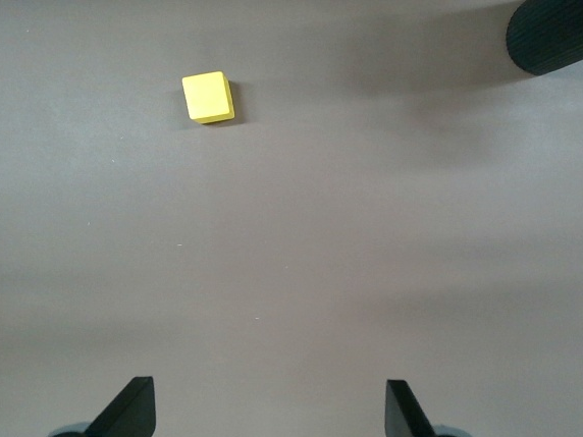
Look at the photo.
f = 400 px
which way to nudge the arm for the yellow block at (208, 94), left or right Easy: left.
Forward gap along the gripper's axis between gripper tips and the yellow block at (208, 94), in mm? 326 mm or so.
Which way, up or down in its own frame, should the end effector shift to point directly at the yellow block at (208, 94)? Move up.
